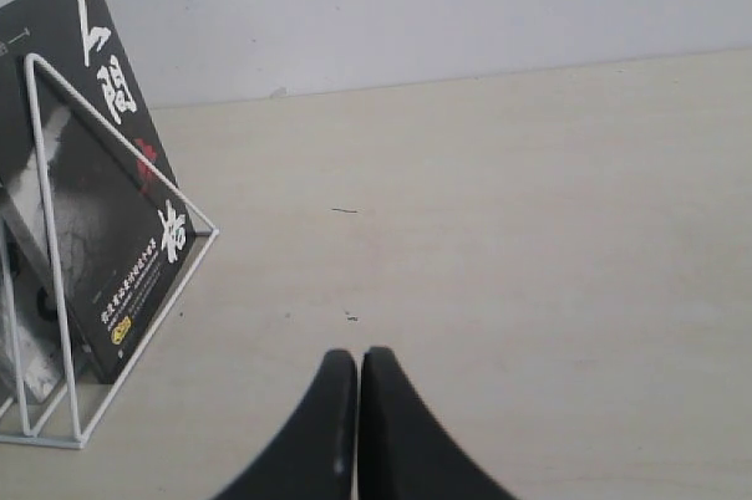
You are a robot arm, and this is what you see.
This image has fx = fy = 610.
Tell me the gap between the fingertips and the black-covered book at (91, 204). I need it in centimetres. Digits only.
29.2
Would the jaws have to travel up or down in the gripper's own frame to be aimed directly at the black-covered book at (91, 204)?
down
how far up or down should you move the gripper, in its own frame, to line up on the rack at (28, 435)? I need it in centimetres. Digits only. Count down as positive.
15.5
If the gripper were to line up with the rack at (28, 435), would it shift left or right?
left
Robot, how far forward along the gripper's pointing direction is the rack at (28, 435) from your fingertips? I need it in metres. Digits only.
0.183
